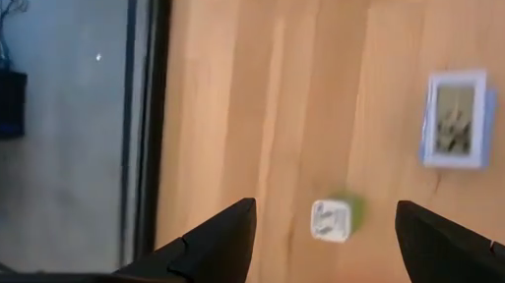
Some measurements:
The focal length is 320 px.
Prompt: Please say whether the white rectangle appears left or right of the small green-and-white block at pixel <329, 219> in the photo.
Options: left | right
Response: right

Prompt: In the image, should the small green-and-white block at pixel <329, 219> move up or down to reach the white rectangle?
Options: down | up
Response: up

